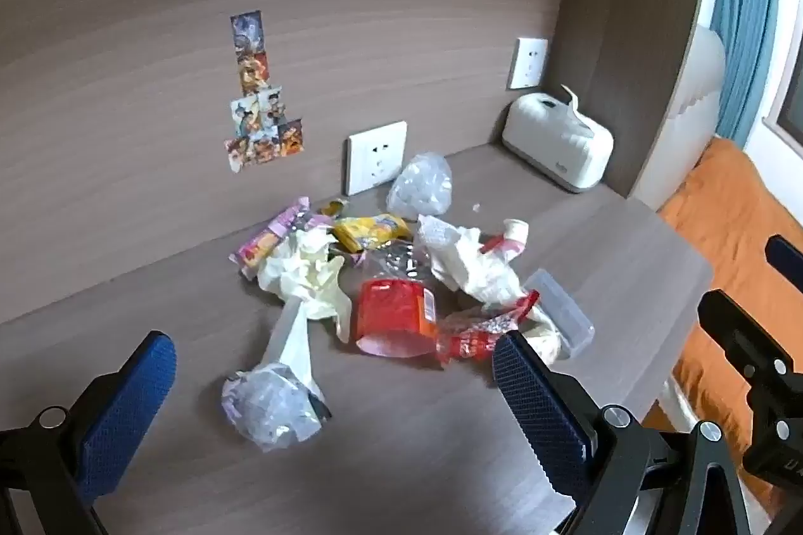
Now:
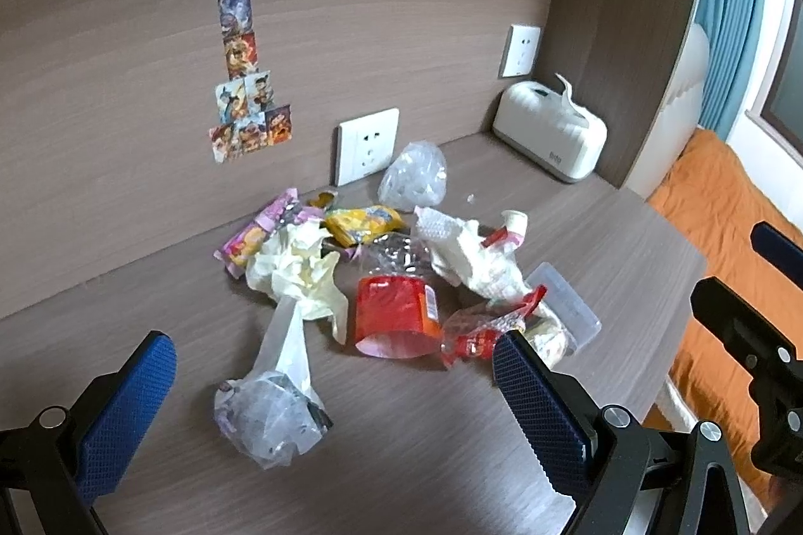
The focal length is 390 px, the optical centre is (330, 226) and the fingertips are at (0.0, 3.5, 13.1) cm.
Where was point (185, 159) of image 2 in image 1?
[202, 168]
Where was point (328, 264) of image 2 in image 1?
[334, 268]
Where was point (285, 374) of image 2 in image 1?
[288, 366]
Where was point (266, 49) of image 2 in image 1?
[278, 67]
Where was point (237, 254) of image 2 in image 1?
[251, 257]
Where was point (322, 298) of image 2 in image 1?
[327, 299]
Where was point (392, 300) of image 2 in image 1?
[392, 302]
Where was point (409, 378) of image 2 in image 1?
[407, 376]
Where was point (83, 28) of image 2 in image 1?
[105, 48]
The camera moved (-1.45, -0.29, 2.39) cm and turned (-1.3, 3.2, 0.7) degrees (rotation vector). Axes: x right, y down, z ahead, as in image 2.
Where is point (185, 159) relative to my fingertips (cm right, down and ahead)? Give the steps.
Match in image 1: (202, 168)
Lens distortion: small
With the camera's turn undone = (202, 168) rotated by (1.3, -3.2, -0.7) degrees = (176, 159)
Disparity in x = 176 - 185 = -9 px, too small to triangulate
Depth ≈ 33.5 cm
Right of the camera ≈ -13.2 cm
Down from the camera ≈ -6.1 cm
From the fingertips = (right, down, depth) - fingertips = (-13.2, -6.1, 33.5) - (0.0, 3.5, 13.1) = (-13.2, -9.6, 20.4) cm
Would closing now pinch that exact spot? no
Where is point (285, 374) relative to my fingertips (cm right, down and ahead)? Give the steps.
Match in image 1: (288, 366)
Lens distortion: small
With the camera's turn undone = (288, 366) rotated by (1.3, -3.2, -0.7) degrees = (268, 358)
Disparity in x = 268 - 285 = -17 px
Pixels from centre = 268 - 330 = -62 px
Depth = (focal length × move right - pixels from centre × move ahead) / disparity = (390 × (-1.45) - (-62) × 2.39) / (-17) = (-565.5 - (-148.18)) / (-17) = -417.32 / (-17) = 24.5 cm
Right of the camera ≈ -3.0 cm
Down from the camera ≈ 9.9 cm
From the fingertips = (right, down, depth) - fingertips = (-3.0, 9.9, 24.5) - (0.0, 3.5, 13.1) = (-3.0, 6.4, 11.4) cm
Would closing now pinch that exact spot? no
